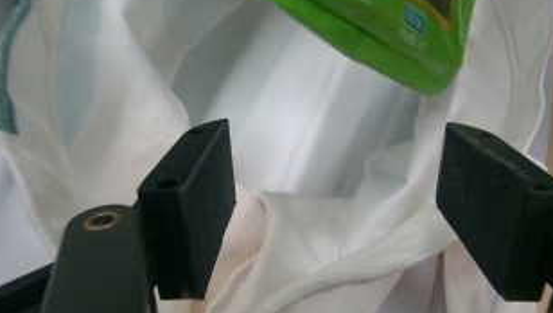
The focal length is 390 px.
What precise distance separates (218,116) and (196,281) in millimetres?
173

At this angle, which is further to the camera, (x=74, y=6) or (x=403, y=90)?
(x=403, y=90)

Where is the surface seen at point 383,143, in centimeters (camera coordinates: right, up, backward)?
(6.8, 0.9, -24.3)

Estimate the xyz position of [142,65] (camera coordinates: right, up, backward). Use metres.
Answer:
(-0.050, 0.034, -0.153)

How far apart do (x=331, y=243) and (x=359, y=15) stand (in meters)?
0.098

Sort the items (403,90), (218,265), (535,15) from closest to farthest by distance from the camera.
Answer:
(218,265)
(535,15)
(403,90)

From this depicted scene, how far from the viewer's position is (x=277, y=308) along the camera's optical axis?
14.4 cm

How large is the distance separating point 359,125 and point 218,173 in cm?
16.6

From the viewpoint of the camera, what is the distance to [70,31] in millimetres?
146

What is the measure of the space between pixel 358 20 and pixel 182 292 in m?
0.097

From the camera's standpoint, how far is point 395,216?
16.5 centimetres

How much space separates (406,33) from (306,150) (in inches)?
4.54

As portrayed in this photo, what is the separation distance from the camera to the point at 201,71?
259 millimetres

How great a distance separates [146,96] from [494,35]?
20.0 centimetres

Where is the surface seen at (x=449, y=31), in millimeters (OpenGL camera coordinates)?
(67, 48, -145)

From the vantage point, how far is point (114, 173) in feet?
0.465

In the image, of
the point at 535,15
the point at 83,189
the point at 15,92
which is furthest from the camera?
the point at 535,15

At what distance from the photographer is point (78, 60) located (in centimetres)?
14.5

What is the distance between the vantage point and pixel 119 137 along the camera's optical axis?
14.4 cm

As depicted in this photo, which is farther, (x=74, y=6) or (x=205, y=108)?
(x=205, y=108)

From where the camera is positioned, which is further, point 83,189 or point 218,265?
point 218,265

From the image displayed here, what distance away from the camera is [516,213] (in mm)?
75

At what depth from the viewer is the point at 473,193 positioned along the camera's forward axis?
0.091 metres
